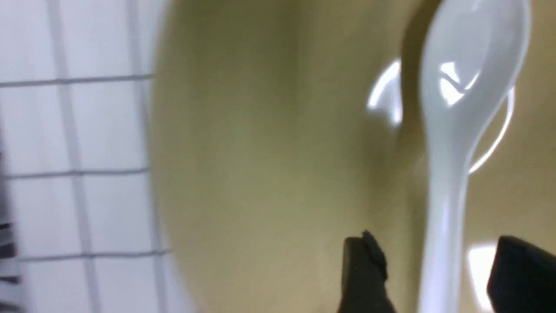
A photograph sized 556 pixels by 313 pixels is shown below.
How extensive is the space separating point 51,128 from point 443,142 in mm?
206

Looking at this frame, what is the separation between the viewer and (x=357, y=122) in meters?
0.201

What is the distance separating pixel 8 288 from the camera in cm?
23.7

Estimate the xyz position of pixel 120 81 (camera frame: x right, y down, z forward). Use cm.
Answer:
(-8.7, -4.3, 20.7)

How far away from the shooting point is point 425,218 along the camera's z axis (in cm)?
21.0

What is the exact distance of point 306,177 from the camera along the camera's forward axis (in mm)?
208

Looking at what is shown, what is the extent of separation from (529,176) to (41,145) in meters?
0.261

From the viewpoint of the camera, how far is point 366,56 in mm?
193

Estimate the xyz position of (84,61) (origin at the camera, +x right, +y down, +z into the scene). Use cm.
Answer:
(-10.4, -5.3, 20.6)

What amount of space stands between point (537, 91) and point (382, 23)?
0.273ft

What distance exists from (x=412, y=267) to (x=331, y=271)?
4.4 cm

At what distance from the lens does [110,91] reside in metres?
0.209

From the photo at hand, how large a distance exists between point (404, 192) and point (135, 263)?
0.515ft

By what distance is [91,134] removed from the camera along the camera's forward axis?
214mm

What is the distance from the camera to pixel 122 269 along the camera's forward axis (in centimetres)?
23.1

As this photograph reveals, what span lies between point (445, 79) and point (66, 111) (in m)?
0.196

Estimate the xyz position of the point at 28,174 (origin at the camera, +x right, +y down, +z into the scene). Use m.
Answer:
(-0.143, 0.006, 0.221)

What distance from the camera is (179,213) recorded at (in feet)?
0.710
